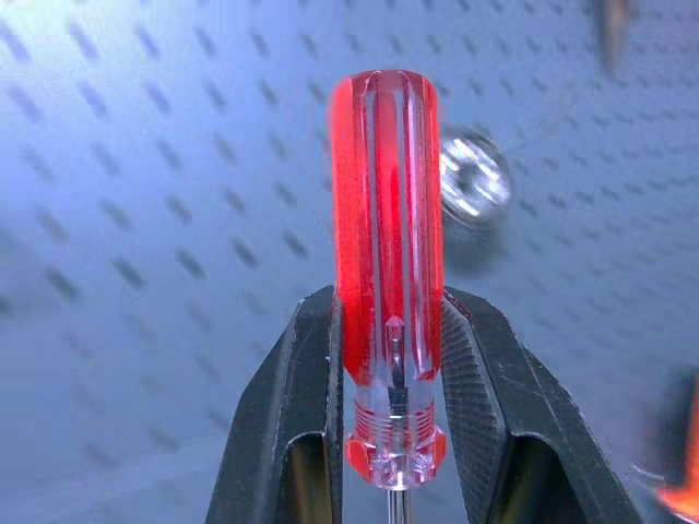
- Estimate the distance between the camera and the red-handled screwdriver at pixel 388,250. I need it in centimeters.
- 8.9 cm
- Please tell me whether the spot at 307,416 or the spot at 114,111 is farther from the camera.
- The spot at 114,111
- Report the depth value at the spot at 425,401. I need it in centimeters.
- 9.6 cm
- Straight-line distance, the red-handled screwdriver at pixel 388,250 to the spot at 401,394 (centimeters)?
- 3.2 cm
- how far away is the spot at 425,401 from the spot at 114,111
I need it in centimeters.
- 15.5 cm
